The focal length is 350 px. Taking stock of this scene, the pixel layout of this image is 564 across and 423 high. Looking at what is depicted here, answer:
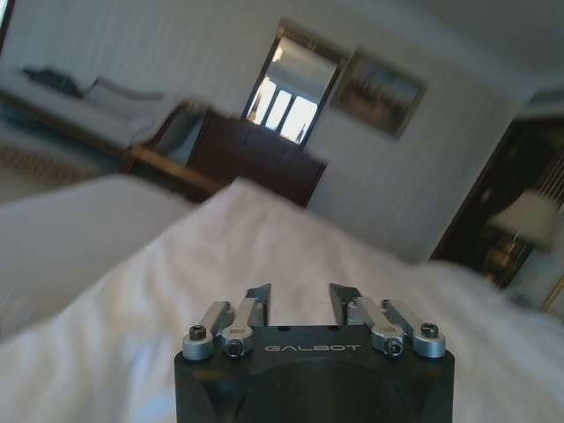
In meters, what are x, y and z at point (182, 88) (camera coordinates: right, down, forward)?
(-0.992, -1.258, 3.404)

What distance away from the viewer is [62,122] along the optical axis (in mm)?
2758

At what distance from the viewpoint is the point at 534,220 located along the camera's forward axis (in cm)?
230.8

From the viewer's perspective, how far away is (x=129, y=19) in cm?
325.7

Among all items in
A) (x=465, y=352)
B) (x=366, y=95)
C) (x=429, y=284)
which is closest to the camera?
(x=465, y=352)

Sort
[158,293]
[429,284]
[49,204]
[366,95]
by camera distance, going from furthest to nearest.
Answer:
[366,95] > [429,284] > [49,204] > [158,293]

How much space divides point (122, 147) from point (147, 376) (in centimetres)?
277.0

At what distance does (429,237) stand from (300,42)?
7.913ft

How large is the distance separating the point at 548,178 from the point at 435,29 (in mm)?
1717

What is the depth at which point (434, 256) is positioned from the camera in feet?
12.253

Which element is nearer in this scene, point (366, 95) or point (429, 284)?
point (429, 284)

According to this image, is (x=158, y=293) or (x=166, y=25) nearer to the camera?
(x=158, y=293)

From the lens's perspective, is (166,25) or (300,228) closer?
(300,228)

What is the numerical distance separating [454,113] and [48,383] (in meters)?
3.921

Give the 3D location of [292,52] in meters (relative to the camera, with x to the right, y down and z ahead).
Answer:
(0.078, -1.573, 3.322)

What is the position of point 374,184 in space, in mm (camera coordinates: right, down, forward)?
(943, -335, 3650)

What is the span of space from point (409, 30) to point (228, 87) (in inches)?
71.95

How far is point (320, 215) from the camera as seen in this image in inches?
146.08

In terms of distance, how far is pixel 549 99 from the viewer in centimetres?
312.5

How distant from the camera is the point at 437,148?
3581 millimetres

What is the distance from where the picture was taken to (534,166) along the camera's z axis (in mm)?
3378

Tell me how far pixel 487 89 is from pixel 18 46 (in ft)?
14.979

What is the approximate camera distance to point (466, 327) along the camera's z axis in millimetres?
1150
